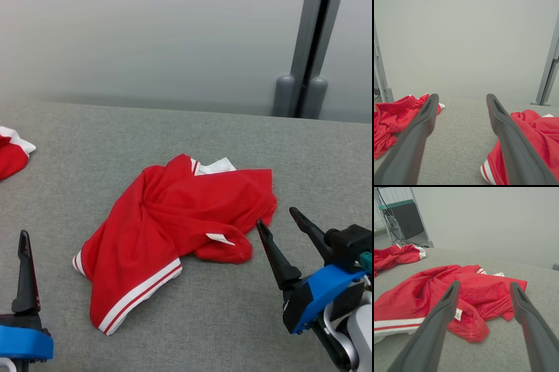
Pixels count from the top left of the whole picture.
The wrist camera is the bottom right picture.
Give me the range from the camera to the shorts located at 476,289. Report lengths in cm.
~20.1 centimeters
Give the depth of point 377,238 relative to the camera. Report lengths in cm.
~258.2 centimeters
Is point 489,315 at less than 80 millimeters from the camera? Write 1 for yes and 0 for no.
0
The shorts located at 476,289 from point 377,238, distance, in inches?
~119.1 inches
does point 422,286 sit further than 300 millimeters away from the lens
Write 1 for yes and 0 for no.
0
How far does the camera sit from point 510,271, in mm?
~325 millimeters
